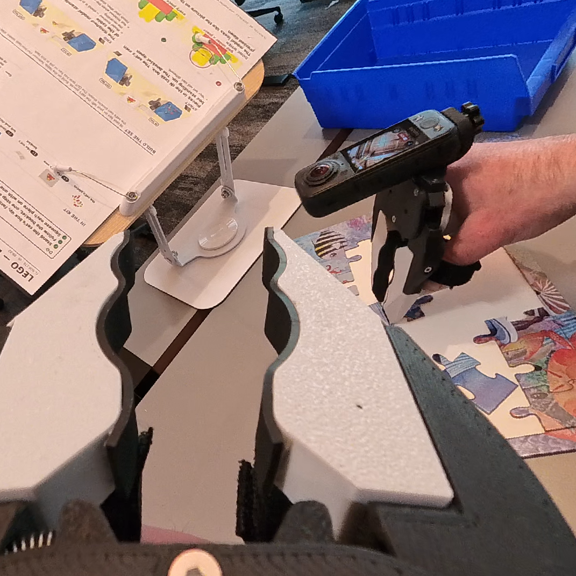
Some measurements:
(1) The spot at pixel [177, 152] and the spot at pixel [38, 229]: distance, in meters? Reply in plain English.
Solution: In the real scene, the spot at pixel [177, 152] and the spot at pixel [38, 229] are separated by 0.169 meters, point to point.
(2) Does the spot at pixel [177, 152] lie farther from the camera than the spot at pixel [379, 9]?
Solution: No
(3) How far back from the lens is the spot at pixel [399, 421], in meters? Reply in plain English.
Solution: In this image, the depth of the spot at pixel [399, 421] is roughly 0.078 meters.
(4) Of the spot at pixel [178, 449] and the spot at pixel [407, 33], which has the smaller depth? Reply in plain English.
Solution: Comparing the spot at pixel [178, 449] with the spot at pixel [407, 33], the nearer to the camera is the spot at pixel [178, 449].
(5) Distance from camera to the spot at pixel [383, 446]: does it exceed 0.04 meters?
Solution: Yes
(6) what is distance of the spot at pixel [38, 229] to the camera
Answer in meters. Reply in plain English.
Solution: The depth of the spot at pixel [38, 229] is 0.405 meters.
